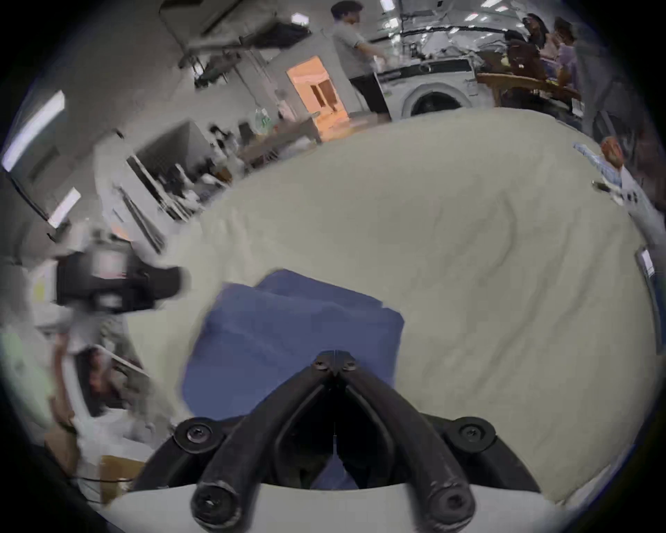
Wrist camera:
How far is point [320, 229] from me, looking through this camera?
The depth is 30.4cm.
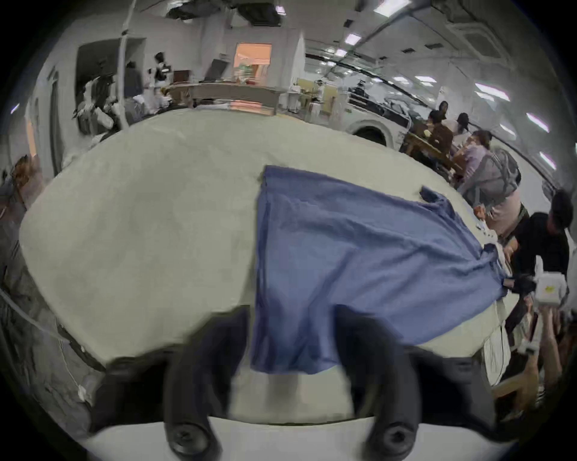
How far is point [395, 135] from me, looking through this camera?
The depth is 111.9cm.
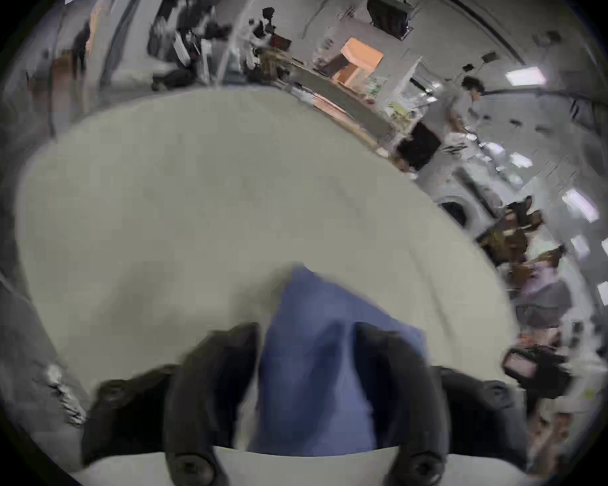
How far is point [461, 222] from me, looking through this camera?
The depth is 119.0cm.
